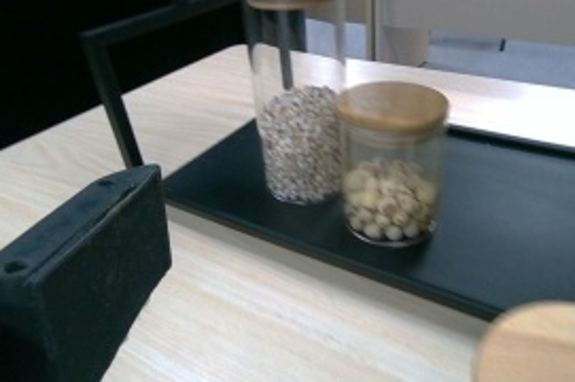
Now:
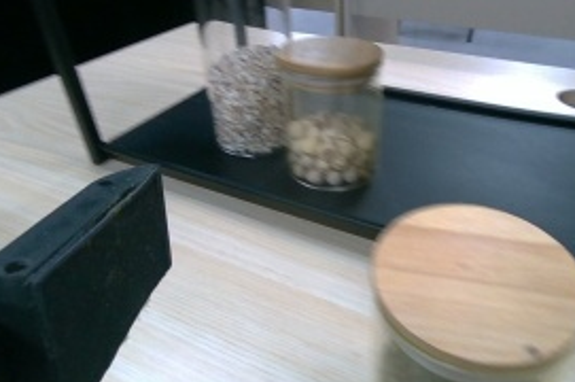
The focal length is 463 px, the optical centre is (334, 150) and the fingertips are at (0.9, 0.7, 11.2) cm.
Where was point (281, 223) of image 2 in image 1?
[339, 282]
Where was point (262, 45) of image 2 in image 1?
[314, 86]
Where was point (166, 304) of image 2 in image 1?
[224, 377]
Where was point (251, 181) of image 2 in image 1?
[306, 235]
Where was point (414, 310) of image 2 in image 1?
out of view
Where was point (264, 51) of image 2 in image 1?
[317, 94]
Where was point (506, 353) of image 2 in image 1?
out of view
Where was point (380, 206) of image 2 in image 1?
[444, 266]
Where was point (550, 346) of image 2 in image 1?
out of view
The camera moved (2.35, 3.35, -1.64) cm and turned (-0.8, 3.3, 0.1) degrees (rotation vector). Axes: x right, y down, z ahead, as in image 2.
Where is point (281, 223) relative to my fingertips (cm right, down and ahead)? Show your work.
In image 1: (339, 282)
Lens distortion: small
Corrected for the turn = (339, 282) rotated by (0.8, -3.3, -0.1) degrees = (313, 275)
Parallax in y = 275 - 223 = 52 px
Pixels from centre = 275 - 150 = 125 px
Depth = (focal length × move down - pixels from centre × move ahead) / parallax = (463 × 3.35 - 125 × (-1.64)) / 52 = (1551.05 - (-205)) / 52 = 1756.05 / 52 = 33.8 cm
Right of the camera = (x - centre x) × depth / focal length = (281 - 334) × 33.8 / 463 = -3.9 cm
Down from the camera = (y - centre y) × depth / focal length = (223 - 150) × 33.8 / 463 = 5.3 cm
From the fingertips = (right, down, depth) - fingertips = (-3.9, 5.3, 33.8) - (0.9, 0.7, 11.2) = (-4.8, 4.6, 22.6) cm
Is that point where the fingertips would close? no
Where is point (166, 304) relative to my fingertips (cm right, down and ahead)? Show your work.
In image 1: (224, 377)
Lens distortion: small
Corrected for the turn = (224, 377) rotated by (0.8, -3.3, -0.1) degrees = (197, 373)
Parallax in y = 373 - 304 = 69 px
Pixels from centre = 373 - 150 = 223 px
Depth = (focal length × move down - pixels from centre × move ahead) / parallax = (463 × 3.35 - 223 × (-1.64)) / 69 = (1551.05 - (-365.72)) / 69 = 1916.77 / 69 = 27.8 cm
Right of the camera = (x - centre x) × depth / focal length = (166 - 334) × 27.8 / 463 = -10.1 cm
Down from the camera = (y - centre y) × depth / focal length = (304 - 150) × 27.8 / 463 = 9.2 cm
From the fingertips = (right, down, depth) - fingertips = (-10.1, 9.2, 27.8) - (0.9, 0.7, 11.2) = (-11.0, 8.5, 16.6) cm
Is that point where the fingertips would close? no
